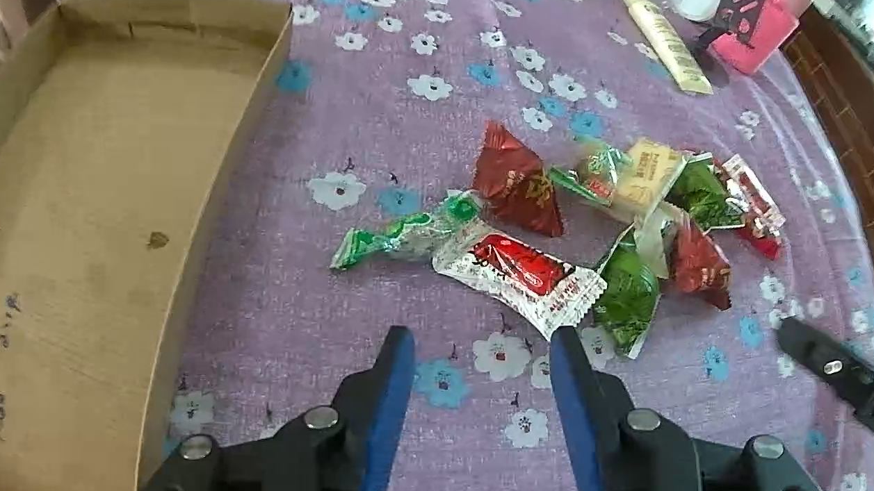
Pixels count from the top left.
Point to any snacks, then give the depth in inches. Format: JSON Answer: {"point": [553, 227], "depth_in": 8.8}
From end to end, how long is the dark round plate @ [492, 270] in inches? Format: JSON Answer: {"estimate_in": null}
